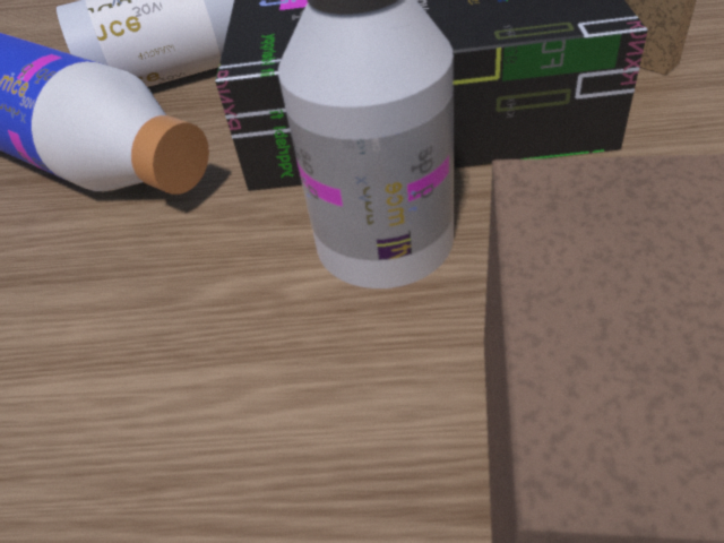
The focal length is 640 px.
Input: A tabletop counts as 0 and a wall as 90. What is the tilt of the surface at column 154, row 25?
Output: Around 58 degrees
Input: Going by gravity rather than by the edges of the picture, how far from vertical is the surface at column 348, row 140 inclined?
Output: Around 2 degrees
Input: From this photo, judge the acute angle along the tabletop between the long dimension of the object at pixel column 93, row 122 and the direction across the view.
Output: Around 34 degrees
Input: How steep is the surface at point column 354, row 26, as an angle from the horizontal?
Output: Around 57 degrees
